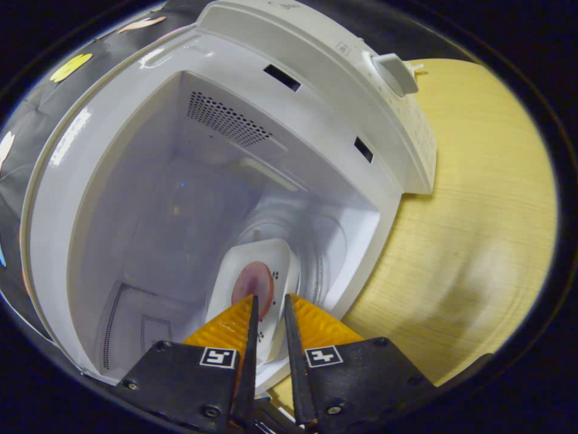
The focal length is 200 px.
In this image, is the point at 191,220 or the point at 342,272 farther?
the point at 191,220

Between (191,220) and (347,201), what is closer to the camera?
(347,201)

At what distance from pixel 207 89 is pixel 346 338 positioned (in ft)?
0.53

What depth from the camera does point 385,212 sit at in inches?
6.21

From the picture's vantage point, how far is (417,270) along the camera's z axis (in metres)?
0.14

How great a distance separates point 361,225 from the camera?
0.527ft

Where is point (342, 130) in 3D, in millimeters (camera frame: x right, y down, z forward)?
(38, -65, 115)

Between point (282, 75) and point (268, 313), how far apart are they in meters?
0.19

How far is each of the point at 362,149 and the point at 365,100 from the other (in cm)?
4.6

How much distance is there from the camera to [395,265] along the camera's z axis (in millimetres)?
159

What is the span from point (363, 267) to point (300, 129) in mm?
129

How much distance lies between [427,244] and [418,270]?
2.8 centimetres

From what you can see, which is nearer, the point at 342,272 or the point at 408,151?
the point at 408,151

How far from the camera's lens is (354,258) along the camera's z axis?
0.493 ft

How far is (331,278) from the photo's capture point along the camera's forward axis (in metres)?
0.16

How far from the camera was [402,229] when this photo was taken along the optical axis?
0.17m

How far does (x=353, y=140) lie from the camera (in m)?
0.12

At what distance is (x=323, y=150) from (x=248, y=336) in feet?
0.41

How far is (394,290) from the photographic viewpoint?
146 mm

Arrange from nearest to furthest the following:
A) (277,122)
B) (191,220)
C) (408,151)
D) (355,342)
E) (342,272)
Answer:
(355,342)
(277,122)
(408,151)
(342,272)
(191,220)

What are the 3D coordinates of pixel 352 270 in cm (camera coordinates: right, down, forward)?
(5.3, 4.9, 14.6)

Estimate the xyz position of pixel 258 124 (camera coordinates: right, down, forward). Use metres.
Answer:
(-0.016, -0.062, 0.101)

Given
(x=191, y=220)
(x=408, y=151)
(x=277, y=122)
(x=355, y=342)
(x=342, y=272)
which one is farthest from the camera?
(x=191, y=220)
